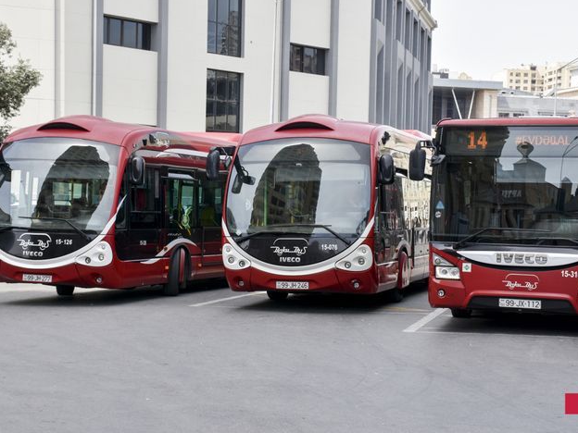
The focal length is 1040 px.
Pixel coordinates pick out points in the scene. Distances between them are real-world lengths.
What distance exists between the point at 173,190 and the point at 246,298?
7.48 feet

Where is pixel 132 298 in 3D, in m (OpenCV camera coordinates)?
(-2.67, 1.40, 17.76)

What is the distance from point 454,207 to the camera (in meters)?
13.0

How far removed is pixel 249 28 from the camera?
42900 millimetres

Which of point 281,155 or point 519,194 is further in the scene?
point 281,155

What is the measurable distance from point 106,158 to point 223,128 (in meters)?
26.2

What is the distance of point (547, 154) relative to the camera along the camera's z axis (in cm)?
1273

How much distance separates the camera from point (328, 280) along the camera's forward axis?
14.9 m

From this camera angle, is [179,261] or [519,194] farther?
[179,261]

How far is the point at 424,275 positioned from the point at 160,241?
17.3ft

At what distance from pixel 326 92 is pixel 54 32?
15729mm

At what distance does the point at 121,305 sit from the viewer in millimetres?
16287

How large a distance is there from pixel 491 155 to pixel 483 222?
2.81ft

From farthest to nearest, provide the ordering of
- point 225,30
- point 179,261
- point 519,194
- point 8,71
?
point 225,30, point 8,71, point 179,261, point 519,194

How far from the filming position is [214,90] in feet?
136

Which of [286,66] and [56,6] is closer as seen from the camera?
[56,6]

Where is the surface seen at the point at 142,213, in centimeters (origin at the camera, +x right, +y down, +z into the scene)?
(-238, -5, 1686)

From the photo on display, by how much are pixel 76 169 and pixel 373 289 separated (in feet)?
16.2

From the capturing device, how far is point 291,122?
15761mm

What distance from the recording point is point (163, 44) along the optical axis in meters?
38.8

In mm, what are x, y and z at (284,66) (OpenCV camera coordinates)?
(-179, -6473, 44545)

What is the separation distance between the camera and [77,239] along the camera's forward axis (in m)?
15.8

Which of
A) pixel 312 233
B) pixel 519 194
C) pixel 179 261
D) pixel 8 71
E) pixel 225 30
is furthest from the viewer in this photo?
pixel 225 30
